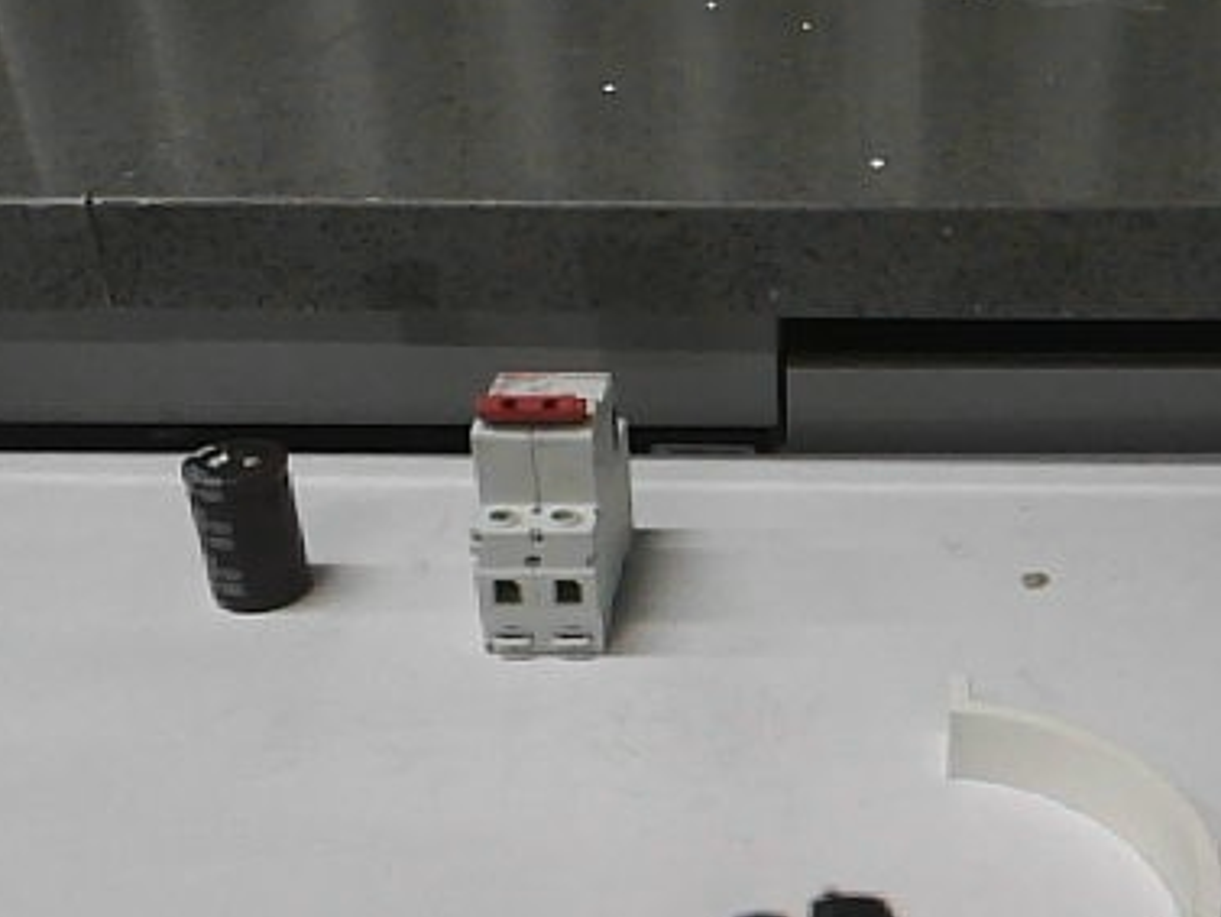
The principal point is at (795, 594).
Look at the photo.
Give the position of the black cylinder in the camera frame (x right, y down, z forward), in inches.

-6.5, -1.1, 18.7

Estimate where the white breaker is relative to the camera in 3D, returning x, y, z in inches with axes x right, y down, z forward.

-2.7, -0.7, 17.7

